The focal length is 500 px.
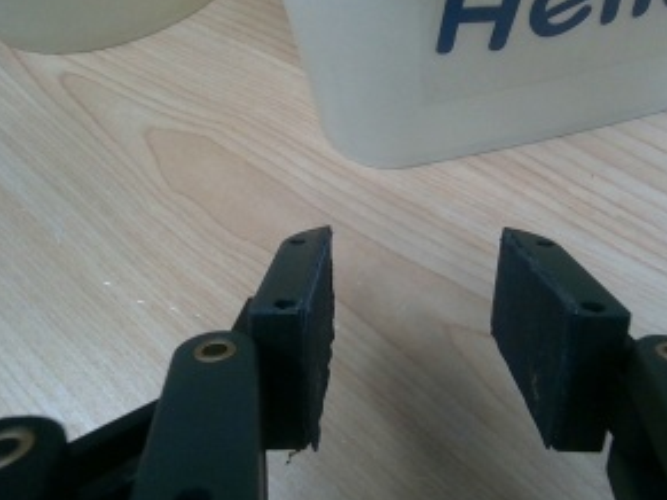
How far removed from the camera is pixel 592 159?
0.145 meters

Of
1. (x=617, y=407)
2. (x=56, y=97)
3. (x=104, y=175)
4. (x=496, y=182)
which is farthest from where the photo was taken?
(x=56, y=97)

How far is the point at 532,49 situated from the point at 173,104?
13.0 cm

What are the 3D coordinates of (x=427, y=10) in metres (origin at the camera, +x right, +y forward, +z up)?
(0.021, 0.107, 0.052)

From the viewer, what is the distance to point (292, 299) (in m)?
0.074

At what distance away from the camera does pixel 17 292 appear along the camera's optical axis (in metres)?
0.155

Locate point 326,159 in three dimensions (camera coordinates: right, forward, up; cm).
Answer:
(-0.2, 16.3, 2.9)

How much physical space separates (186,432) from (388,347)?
7.6 cm

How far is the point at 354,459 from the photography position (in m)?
0.112

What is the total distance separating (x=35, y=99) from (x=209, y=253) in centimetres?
11.7

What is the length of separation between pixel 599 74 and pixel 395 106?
56 mm

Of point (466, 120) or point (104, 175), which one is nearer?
point (466, 120)

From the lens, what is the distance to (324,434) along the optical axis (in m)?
0.117

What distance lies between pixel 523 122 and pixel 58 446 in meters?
0.134

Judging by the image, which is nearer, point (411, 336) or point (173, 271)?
point (411, 336)

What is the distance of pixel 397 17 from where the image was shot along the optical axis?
10.9 cm

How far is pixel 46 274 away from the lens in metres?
0.157

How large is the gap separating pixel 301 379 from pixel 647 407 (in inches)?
1.81

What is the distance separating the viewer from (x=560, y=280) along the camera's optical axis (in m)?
0.076

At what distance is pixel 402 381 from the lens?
120mm

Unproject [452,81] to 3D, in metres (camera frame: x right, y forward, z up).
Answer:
(0.031, 0.125, 0.043)

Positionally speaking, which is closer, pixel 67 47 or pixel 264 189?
pixel 264 189

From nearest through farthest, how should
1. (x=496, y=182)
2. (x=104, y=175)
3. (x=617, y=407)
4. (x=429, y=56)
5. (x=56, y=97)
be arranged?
1. (x=617, y=407)
2. (x=429, y=56)
3. (x=496, y=182)
4. (x=104, y=175)
5. (x=56, y=97)
